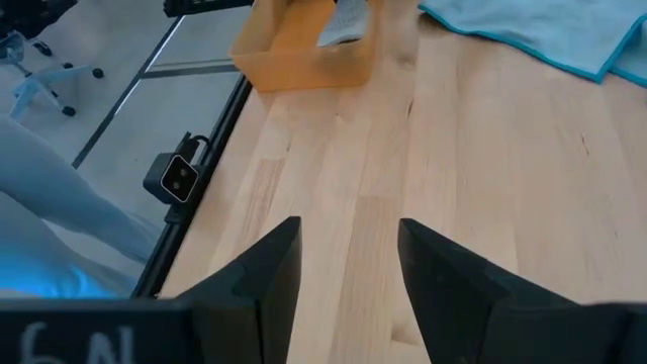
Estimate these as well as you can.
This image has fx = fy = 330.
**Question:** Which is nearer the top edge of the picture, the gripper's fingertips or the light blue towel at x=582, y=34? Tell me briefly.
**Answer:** The light blue towel at x=582, y=34 is nearer the top of the picture than the gripper's fingertips.

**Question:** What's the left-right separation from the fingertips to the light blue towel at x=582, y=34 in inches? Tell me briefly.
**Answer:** 11.1 in to the right or so.

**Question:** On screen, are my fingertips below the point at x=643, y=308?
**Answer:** No.

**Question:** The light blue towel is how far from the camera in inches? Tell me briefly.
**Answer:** Somewhere near 14.5 in.

